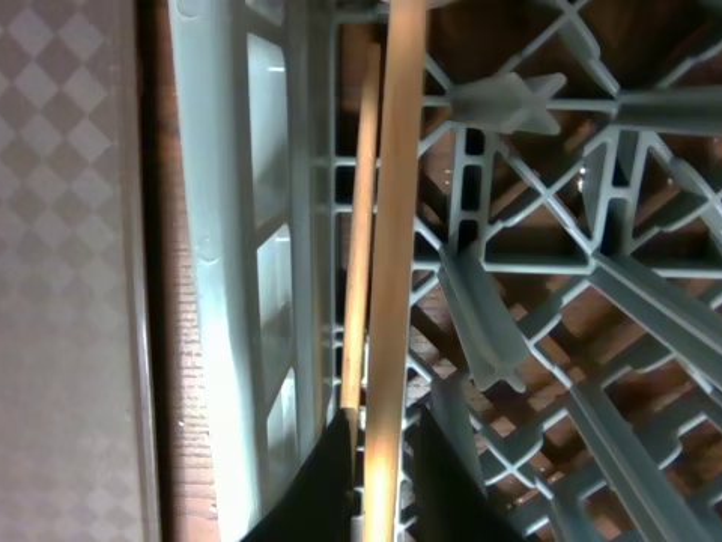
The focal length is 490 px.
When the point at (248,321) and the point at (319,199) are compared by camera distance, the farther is the point at (319,199).
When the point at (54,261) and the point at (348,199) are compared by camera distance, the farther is the point at (54,261).
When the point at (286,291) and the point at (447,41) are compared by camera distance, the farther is the point at (447,41).
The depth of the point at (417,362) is nineteen centimetres.
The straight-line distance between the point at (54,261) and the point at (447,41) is seventeen centimetres.
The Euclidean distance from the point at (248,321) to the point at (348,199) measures eight centimetres.
